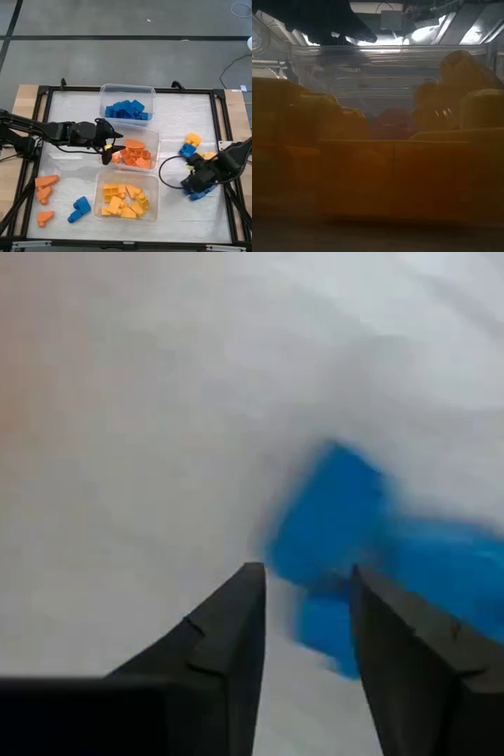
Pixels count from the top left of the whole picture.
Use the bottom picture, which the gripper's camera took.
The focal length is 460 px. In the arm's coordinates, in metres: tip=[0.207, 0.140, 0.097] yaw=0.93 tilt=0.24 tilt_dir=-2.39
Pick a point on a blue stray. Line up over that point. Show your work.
Blue stray: at (411, 570)
Where the gripper would land: (343, 489)
Offset right in the picture ≈ 0.028 m
Offset up in the picture ≈ -0.026 m
Picture right, in the arm's axes = (cos(yaw), sin(yaw)) = (cos(0.93), sin(0.93)) = (0.598, 0.802)
Picture up, in the arm's axes = (-sin(yaw), cos(yaw)) = (-0.802, 0.598)
Move = offset right × picture right + offset up × picture up = 0.028 × (0.598, 0.802) + (-0.026) × (-0.802, 0.598) = (0.038, 0.007) m
New position = tip + move = (0.207, 0.140) + (0.038, 0.007) = (0.245, 0.147) m
Distance to move = √(0.038² + 0.007²) = 0.039 m
Lined up before the move (within 0.02 m)? 0.039 ≥ 0.02, so no
